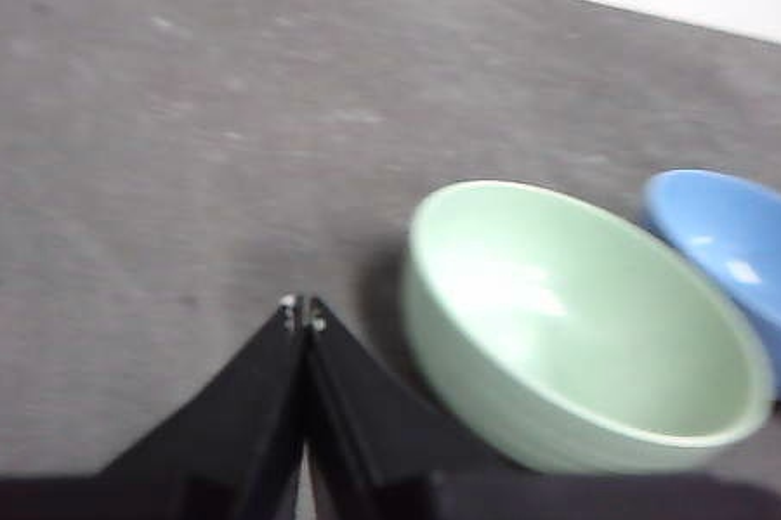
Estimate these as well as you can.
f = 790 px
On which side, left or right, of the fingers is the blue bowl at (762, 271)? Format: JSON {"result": "right"}
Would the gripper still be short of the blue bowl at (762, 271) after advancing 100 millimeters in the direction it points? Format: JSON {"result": true}
